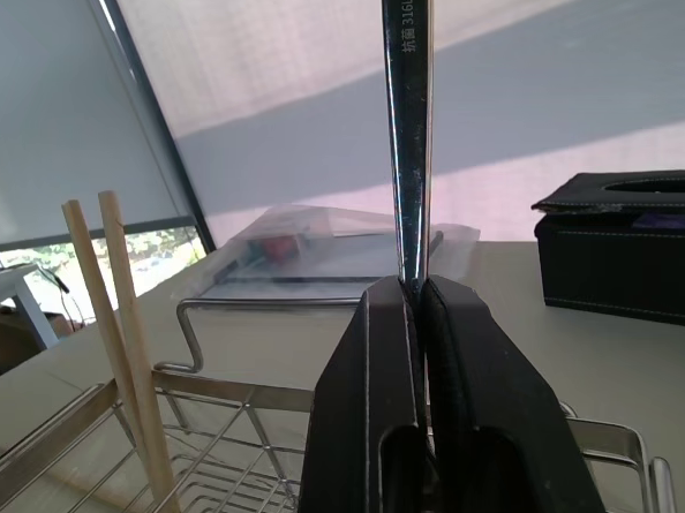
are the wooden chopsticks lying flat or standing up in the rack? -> standing up, leaning a bit
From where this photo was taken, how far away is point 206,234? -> About 1.227 m.
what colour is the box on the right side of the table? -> black
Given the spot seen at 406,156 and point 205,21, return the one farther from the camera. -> Point 205,21.
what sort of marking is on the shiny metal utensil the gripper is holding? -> chinese characters and "316l"
